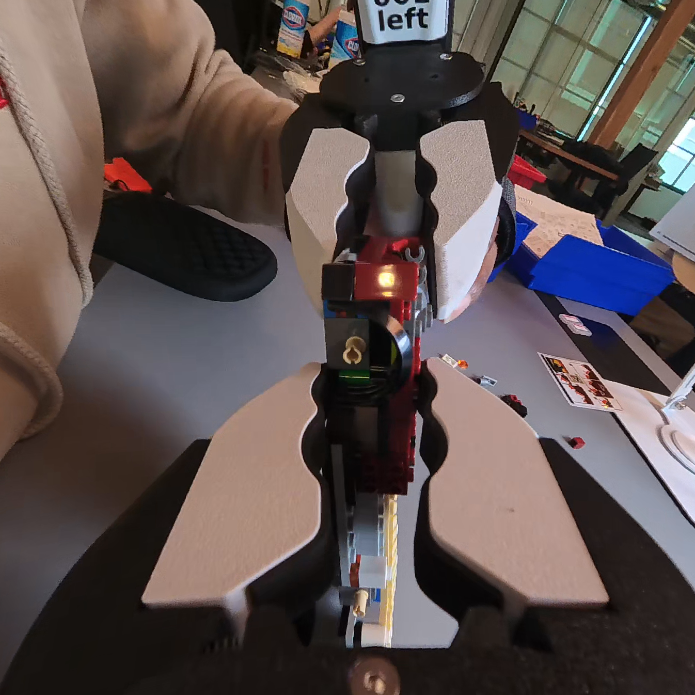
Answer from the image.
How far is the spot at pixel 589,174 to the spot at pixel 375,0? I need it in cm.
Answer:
Around 365 centimetres
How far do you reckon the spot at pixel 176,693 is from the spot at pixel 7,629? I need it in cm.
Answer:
Around 18 centimetres
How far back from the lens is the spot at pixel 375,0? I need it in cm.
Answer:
Around 19 centimetres
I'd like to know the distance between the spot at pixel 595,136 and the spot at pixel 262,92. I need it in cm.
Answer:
Around 489 centimetres
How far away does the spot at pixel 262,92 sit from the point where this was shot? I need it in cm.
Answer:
Around 35 centimetres
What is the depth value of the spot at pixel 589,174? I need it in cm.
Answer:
Around 316 centimetres
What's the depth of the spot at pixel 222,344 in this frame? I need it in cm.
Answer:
Around 34 centimetres
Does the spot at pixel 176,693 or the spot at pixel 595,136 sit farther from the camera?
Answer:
The spot at pixel 595,136
